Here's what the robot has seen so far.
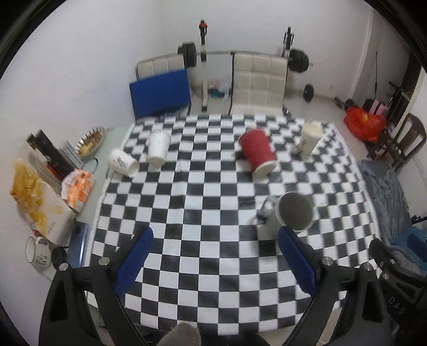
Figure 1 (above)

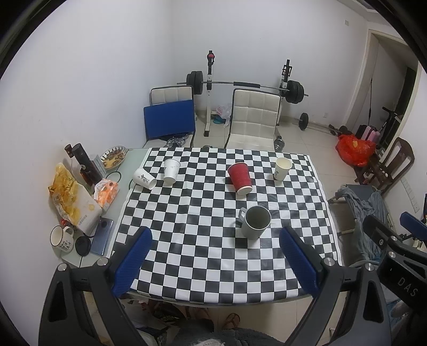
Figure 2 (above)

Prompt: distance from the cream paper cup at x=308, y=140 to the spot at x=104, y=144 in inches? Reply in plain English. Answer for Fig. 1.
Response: Around 29.1 inches.

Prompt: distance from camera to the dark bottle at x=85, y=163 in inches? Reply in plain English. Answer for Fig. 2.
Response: I'd estimate 20.1 inches.

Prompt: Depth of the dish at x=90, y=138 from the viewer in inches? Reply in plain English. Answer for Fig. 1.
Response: The depth is 21.9 inches.

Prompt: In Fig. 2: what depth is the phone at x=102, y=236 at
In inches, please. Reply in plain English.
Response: The depth is 19.5 inches.

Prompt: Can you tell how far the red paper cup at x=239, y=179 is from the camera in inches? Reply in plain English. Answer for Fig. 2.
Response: I'd estimate 23.9 inches.

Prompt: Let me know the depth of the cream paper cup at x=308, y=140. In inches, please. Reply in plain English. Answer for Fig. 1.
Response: Looks like 16.7 inches.

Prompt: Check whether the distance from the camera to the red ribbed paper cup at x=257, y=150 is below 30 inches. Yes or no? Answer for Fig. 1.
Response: yes

